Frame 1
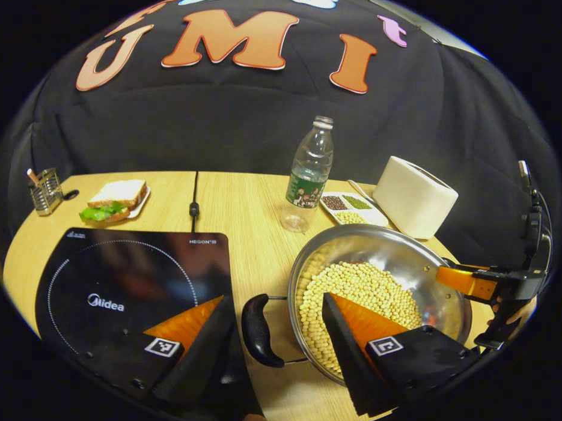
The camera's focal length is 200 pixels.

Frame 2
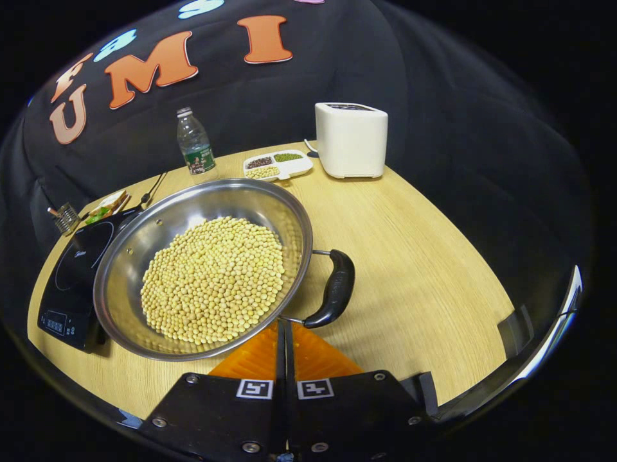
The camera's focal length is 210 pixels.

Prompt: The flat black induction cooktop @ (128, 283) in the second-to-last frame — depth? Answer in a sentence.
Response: The flat black induction cooktop @ (128, 283) in the second-to-last frame sits about 14.9 cm away.

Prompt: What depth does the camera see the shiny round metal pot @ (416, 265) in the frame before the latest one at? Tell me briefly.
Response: Close to 25.9 cm.

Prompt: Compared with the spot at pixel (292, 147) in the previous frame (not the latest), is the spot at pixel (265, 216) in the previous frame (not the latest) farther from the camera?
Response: no

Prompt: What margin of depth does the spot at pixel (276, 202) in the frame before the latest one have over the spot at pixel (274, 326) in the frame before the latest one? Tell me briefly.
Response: By about 24.4 cm.

